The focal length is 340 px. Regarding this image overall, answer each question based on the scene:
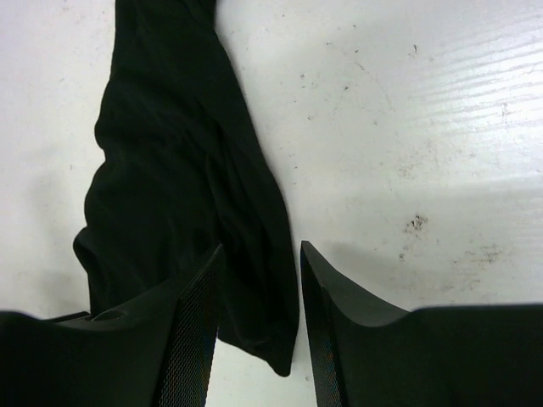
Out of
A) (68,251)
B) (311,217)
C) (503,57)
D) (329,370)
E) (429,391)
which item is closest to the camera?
(429,391)

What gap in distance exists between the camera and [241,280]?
8.00 inches

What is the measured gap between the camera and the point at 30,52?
0.365 m

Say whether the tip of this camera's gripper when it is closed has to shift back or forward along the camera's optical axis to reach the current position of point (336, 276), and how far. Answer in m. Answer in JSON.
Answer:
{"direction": "back", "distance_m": 0.047}

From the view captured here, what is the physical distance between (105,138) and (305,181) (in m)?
0.153

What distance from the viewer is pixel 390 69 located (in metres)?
0.157

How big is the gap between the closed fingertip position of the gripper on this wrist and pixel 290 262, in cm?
5.2

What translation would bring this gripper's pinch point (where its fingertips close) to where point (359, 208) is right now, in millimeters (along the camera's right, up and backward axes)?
(50, 18, -24)

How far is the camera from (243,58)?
0.670 ft

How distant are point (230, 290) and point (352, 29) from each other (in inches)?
6.26

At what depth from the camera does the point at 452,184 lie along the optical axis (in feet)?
0.485

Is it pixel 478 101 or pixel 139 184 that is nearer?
pixel 478 101

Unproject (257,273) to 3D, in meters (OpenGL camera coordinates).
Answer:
(-0.009, -0.040, -0.199)

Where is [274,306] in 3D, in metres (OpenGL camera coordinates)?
(0.001, -0.060, -0.201)

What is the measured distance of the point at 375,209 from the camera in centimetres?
16.9

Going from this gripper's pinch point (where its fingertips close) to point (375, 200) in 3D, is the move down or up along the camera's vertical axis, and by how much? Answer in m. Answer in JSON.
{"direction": "up", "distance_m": 0.022}

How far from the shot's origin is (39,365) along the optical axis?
0.038 metres

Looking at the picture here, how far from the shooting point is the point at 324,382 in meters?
0.081

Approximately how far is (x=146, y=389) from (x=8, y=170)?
0.507 metres

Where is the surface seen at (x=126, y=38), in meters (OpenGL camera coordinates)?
(-0.104, 0.120, -0.235)

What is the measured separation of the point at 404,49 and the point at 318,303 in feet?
0.418

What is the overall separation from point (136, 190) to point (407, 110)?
189 mm

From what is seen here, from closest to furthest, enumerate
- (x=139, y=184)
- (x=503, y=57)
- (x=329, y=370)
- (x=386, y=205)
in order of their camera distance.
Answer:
(x=329, y=370)
(x=503, y=57)
(x=386, y=205)
(x=139, y=184)

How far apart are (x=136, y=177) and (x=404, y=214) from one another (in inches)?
7.15

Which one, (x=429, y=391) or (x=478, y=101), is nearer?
(x=429, y=391)

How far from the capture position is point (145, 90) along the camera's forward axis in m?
0.219

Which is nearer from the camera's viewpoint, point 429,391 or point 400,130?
point 429,391
